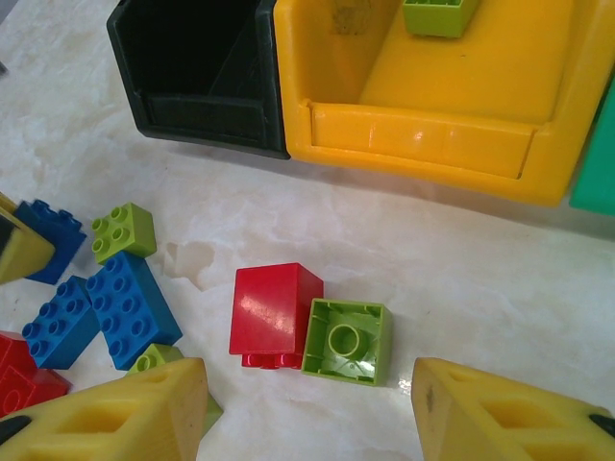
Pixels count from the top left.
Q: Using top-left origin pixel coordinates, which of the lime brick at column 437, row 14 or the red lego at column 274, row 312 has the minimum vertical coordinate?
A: the lime brick
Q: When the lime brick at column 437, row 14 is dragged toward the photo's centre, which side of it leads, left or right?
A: left
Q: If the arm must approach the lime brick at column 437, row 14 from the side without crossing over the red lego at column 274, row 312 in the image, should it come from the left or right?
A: right
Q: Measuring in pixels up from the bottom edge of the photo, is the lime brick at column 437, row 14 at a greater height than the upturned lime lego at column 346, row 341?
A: yes
